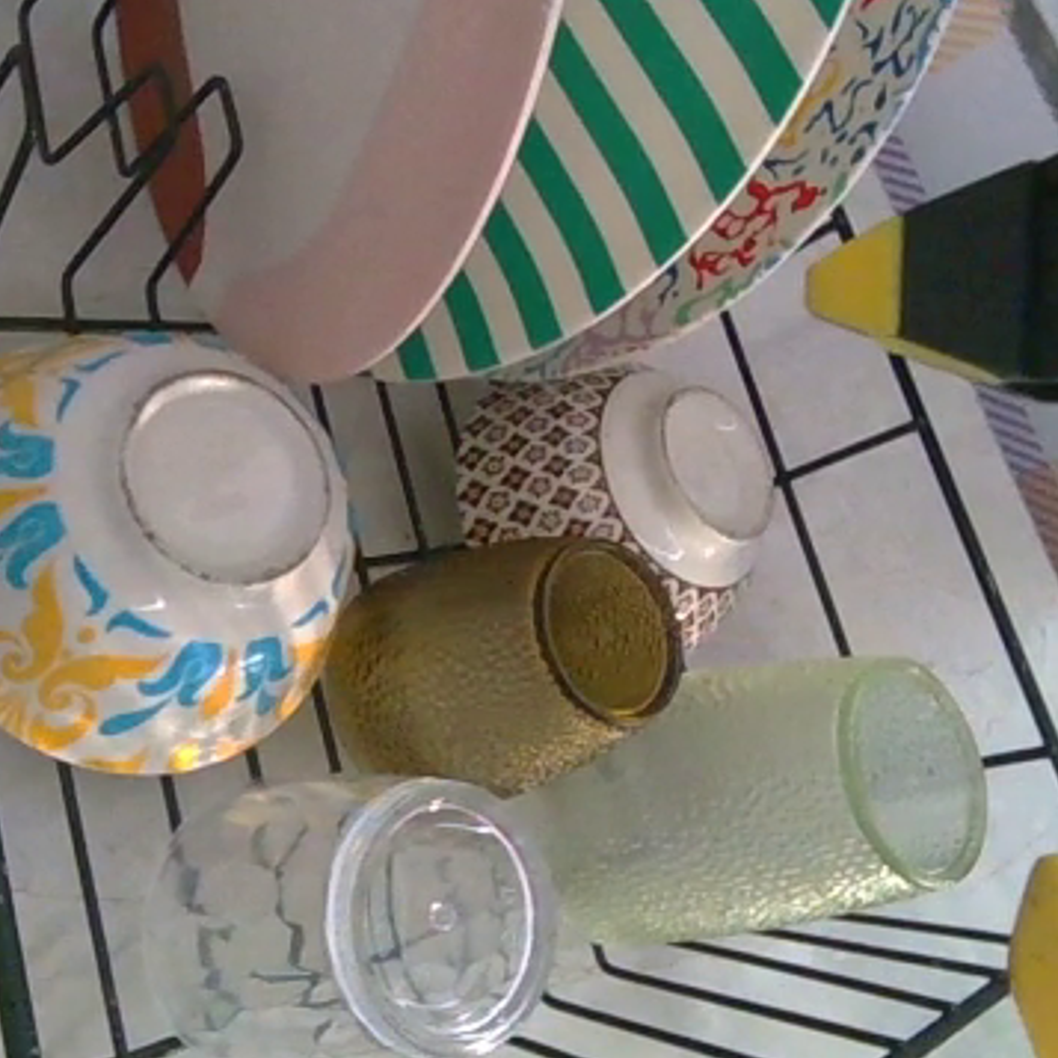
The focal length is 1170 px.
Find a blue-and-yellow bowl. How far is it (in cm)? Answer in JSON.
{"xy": [131, 552], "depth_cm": 25.4}
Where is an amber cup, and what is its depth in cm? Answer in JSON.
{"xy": [487, 671], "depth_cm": 29.1}
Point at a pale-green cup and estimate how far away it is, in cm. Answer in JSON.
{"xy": [772, 804], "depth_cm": 28.9}
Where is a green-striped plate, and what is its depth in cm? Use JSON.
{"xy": [677, 34], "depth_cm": 25.8}
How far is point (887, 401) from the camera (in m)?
0.62
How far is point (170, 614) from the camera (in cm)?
25.8
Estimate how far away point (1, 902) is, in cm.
17.9
